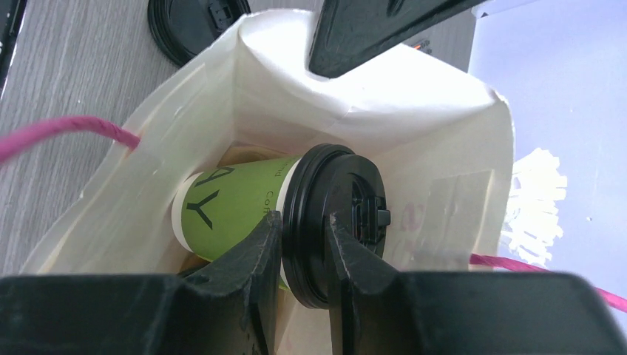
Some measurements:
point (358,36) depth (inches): 4.7
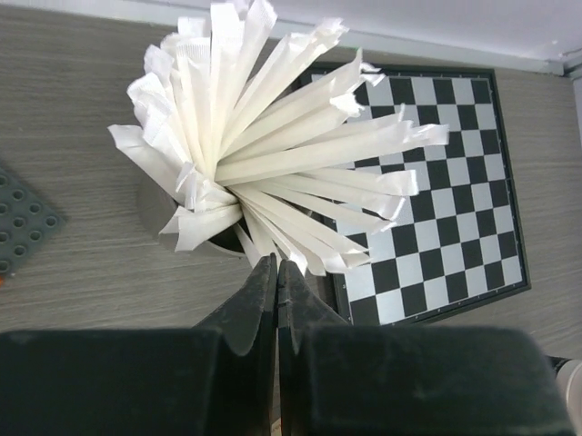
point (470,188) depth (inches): 20.5
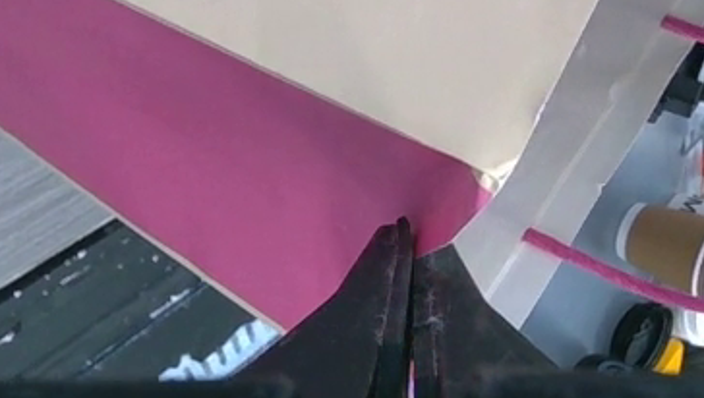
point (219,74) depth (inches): 5.1
